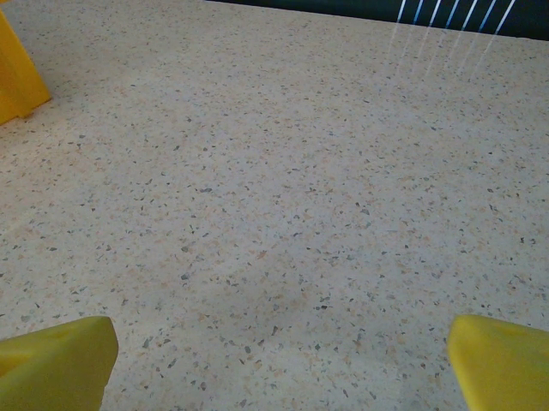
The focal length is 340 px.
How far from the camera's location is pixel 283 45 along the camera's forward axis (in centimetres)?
33.3

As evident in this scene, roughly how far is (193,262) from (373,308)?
9.8 centimetres

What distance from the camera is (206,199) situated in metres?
0.211

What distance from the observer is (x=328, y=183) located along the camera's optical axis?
22.2cm

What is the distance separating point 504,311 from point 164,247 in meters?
0.185

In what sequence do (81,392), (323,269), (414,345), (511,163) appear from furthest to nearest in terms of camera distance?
(511,163) → (323,269) → (414,345) → (81,392)

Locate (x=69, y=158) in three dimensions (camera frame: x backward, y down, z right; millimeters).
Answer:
(-228, -34, -141)

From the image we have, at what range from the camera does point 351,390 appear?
0.148 m

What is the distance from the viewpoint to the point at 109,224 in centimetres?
19.7

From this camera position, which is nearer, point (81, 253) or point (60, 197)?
point (81, 253)

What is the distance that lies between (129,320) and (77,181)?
0.349 feet

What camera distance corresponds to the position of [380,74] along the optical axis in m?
0.307

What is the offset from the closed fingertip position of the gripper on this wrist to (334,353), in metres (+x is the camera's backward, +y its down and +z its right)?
(-0.064, 0.033, 0.026)

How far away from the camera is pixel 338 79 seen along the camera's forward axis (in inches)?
11.80

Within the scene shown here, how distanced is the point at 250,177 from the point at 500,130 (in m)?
0.203

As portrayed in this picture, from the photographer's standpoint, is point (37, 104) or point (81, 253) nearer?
point (81, 253)

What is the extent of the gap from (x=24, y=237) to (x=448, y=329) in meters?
0.234

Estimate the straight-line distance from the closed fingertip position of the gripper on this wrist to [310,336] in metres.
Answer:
0.075

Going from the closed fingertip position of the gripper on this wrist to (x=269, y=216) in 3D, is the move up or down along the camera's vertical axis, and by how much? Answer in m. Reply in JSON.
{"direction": "up", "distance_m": 0.030}

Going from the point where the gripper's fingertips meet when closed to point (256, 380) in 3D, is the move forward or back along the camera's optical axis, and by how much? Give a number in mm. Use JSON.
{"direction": "forward", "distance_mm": 56}

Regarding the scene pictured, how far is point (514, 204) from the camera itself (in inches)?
8.53

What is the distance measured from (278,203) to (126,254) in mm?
93

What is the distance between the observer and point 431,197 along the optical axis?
218 millimetres

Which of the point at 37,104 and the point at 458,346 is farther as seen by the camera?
the point at 37,104

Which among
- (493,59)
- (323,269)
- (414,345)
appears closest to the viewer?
(414,345)

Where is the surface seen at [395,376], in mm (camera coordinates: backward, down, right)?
(-152, 76, 55)

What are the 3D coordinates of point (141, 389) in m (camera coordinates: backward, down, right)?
(-0.145, 0.079, -0.059)
